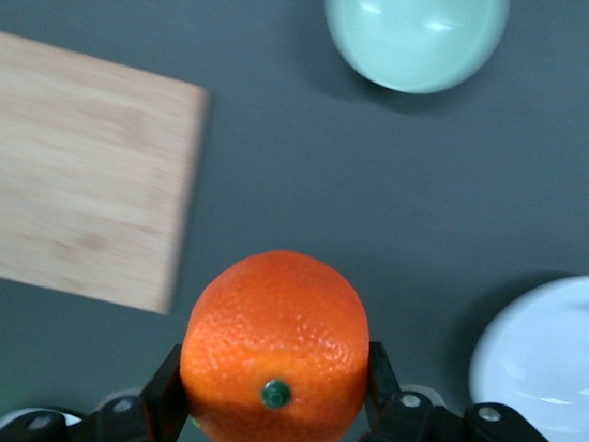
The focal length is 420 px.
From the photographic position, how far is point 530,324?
17.26 inches

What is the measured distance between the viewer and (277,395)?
11.9 cm

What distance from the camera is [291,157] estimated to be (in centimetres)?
41.4

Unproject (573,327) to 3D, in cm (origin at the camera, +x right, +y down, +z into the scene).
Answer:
(31.0, 11.8, 44.9)

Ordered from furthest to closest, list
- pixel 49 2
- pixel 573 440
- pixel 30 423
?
pixel 573 440
pixel 49 2
pixel 30 423

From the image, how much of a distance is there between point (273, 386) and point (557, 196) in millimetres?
419

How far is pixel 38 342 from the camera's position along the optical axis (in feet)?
1.544

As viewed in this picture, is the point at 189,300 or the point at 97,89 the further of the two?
the point at 189,300

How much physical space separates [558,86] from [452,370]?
0.325 m

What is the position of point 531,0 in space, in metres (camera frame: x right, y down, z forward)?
(0.219, -0.203, 0.374)

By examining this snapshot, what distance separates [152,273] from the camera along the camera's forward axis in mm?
438

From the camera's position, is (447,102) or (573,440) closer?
(447,102)

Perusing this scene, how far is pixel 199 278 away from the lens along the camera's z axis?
1.474ft

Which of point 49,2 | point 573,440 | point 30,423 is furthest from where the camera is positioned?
point 573,440

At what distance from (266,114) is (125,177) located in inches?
5.94

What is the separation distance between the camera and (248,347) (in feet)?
0.398

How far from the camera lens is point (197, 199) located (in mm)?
426

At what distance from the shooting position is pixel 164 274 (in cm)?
43.9

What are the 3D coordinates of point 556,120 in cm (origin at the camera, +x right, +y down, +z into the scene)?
(26.0, -9.9, 40.2)

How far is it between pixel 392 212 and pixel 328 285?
0.305 m

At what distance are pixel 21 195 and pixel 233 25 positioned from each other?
10.55 inches

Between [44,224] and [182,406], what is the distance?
36.0cm

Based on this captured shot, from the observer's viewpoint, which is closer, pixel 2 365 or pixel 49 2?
pixel 49 2
